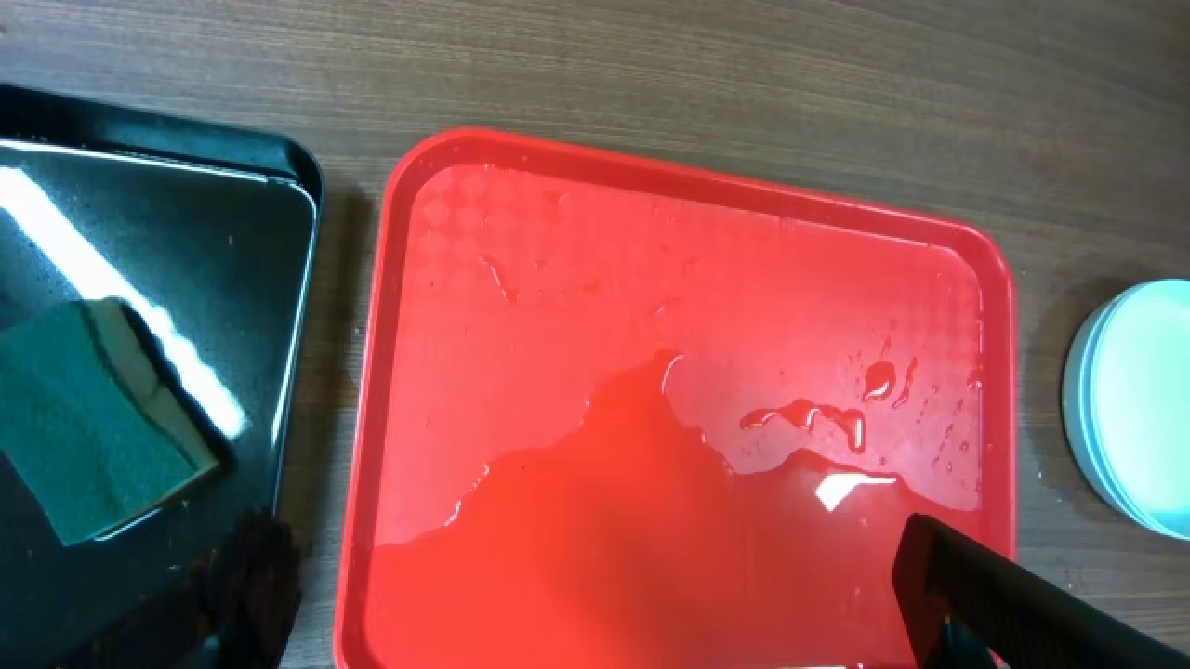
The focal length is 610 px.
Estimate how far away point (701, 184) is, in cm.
35.1
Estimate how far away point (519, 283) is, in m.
0.327
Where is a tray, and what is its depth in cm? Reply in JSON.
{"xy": [692, 354], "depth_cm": 35.0}
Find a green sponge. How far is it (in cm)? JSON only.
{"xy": [105, 448], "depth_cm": 24.7}
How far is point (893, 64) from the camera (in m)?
0.412
